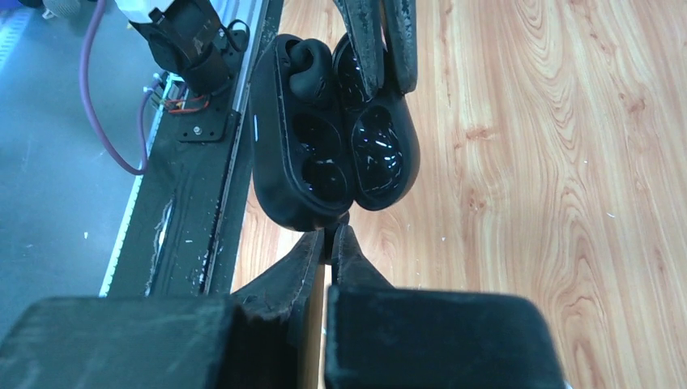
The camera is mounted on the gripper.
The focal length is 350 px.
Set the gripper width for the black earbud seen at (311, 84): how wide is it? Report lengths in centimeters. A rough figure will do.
1 cm

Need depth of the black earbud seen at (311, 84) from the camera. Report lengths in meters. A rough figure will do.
0.10 m

